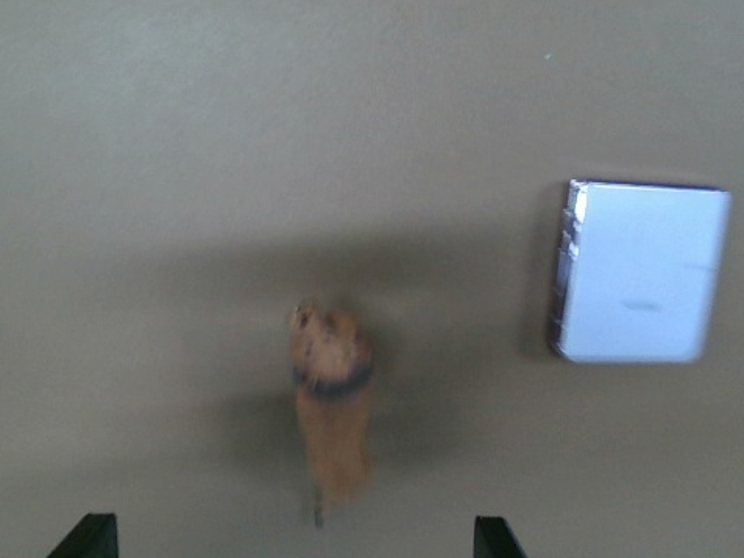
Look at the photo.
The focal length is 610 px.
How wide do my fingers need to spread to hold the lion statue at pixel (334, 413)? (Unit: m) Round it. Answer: 0.03
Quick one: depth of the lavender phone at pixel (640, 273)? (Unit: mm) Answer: 272
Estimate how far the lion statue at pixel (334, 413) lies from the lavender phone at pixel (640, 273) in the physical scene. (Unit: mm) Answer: 153
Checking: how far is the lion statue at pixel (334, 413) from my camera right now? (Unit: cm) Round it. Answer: 24
